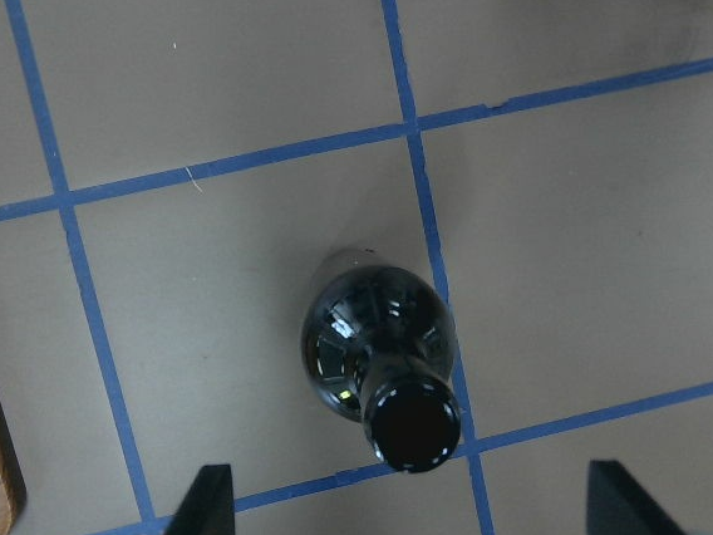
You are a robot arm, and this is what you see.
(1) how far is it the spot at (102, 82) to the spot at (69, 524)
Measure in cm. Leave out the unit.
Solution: 31.1
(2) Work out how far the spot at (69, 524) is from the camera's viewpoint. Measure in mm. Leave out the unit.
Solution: 419
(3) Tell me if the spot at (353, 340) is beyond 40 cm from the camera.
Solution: no
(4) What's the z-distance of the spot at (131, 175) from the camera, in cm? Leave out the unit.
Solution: 39.5
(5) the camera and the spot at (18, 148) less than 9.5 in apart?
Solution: no
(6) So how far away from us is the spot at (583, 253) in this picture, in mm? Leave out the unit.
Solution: 425
